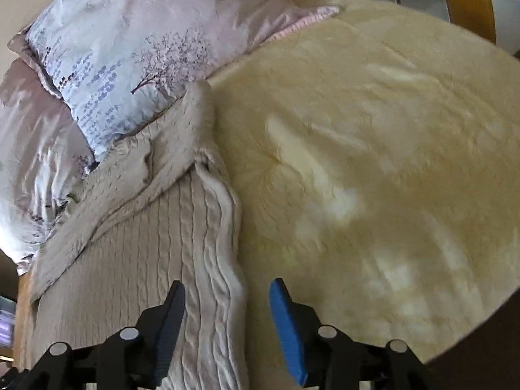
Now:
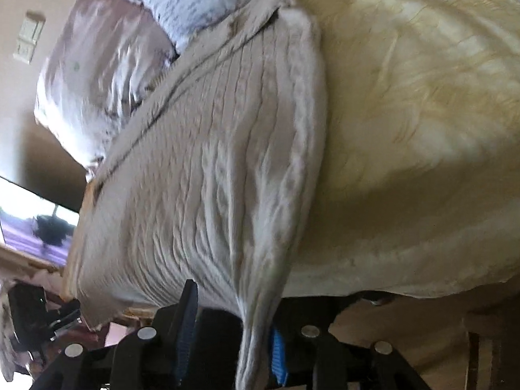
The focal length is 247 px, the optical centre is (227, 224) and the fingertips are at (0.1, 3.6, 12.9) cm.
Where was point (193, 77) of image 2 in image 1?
[113, 221]
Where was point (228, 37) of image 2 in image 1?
[144, 183]
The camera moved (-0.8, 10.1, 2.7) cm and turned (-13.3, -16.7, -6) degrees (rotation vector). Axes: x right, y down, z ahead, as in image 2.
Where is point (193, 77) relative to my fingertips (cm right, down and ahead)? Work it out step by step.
Match in image 1: (113, 221)
Lens distortion: too large to triangulate
Depth by eye: about 26.9 cm
Right of the camera: about -4.3 cm
Down from the camera: about -18.5 cm
From the fingertips = (right, down, depth) - fingertips = (-4.3, -18.5, 26.9) - (0.1, 3.6, 12.9) = (-4.4, -22.1, 14.0) cm
If I closed now, would that point be between the fingertips? no
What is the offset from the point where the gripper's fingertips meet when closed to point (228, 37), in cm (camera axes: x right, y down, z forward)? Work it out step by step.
Match in image 1: (144, 183)
Lens distortion: too large to triangulate
Depth by eye: about 22.0 cm
Right of the camera: about 0.0 cm
Down from the camera: about -21.1 cm
From the fingertips = (right, down, depth) - fingertips = (0.0, -21.1, 22.0) - (0.1, 3.6, 12.9) = (-0.1, -24.7, 9.1) cm
If I closed now, would that point be between the fingertips? no
